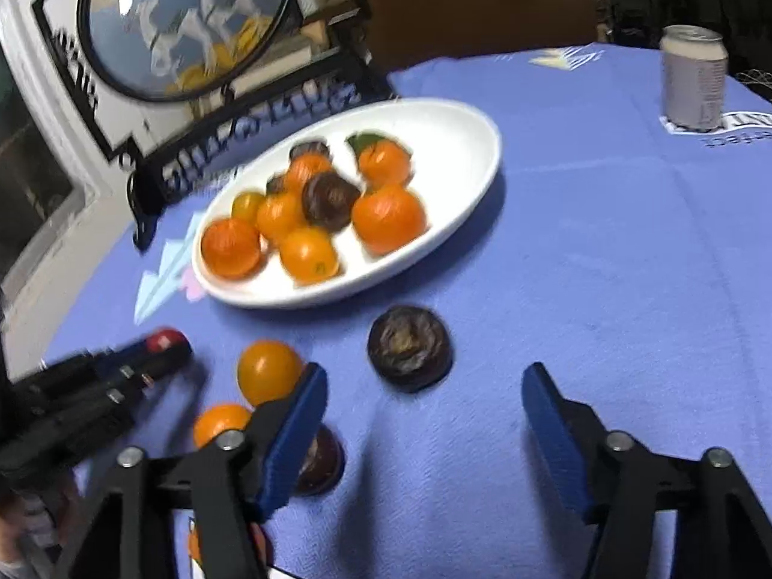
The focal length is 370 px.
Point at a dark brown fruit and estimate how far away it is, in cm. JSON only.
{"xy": [408, 345], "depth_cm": 16.4}
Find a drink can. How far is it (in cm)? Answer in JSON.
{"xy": [695, 54], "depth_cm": 20.2}
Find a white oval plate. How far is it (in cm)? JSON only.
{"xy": [452, 141], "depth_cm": 29.5}
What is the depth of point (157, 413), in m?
0.196
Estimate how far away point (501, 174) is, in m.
0.272
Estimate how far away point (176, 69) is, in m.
0.329
